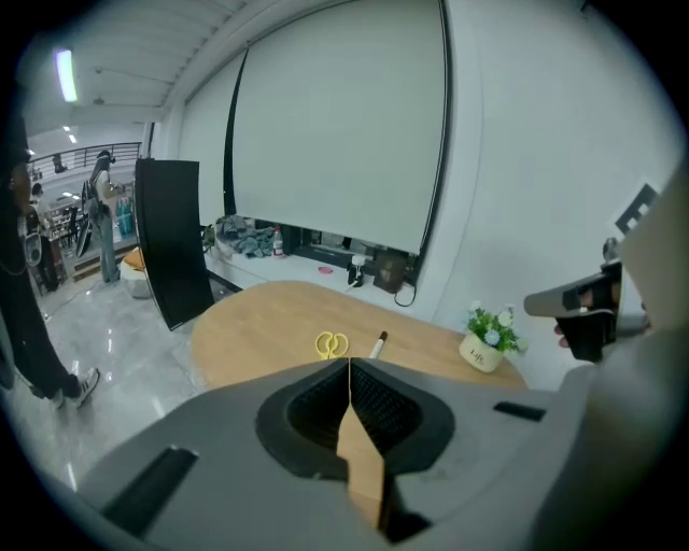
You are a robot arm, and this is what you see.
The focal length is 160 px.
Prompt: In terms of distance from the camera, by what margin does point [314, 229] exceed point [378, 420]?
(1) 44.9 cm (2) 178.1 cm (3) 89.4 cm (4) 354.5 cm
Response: (3)

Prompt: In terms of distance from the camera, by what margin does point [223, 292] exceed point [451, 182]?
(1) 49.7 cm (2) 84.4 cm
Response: (2)

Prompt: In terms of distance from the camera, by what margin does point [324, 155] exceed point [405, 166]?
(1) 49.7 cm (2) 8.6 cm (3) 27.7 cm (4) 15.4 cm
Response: (4)

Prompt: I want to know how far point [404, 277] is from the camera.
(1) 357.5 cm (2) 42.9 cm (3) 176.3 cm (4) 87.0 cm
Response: (4)

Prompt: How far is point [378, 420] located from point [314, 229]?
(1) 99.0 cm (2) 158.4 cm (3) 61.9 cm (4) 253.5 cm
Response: (1)

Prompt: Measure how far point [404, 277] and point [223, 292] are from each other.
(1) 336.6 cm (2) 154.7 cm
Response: (2)

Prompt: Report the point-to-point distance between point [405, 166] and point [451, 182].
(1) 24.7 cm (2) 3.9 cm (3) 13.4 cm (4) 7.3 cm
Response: (1)

